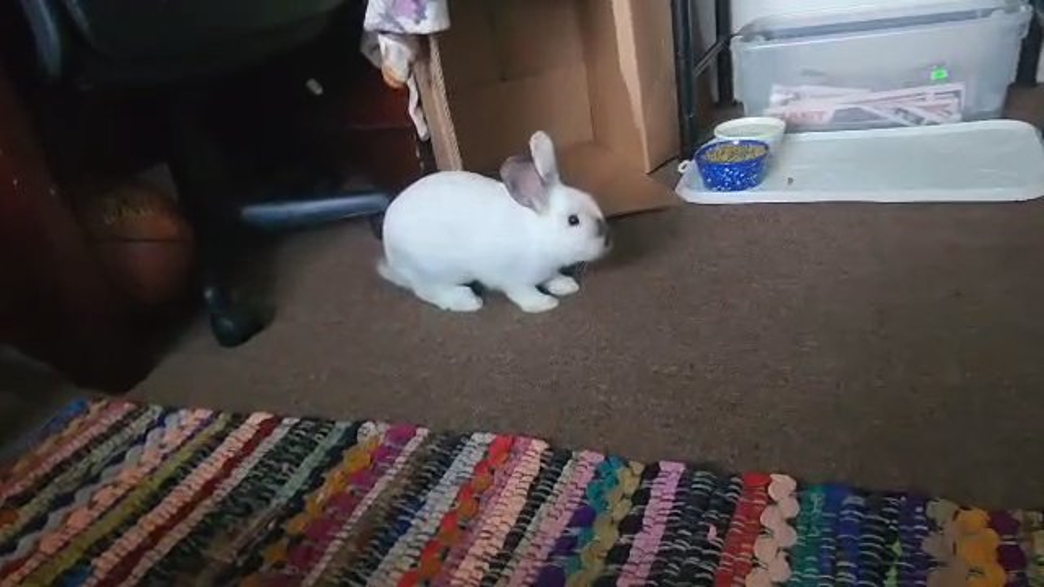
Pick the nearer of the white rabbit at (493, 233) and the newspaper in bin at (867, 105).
white rabbit

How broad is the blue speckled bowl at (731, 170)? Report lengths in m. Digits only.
0.10

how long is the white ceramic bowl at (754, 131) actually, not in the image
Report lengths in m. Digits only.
0.11

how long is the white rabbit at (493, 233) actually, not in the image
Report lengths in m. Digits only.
0.29

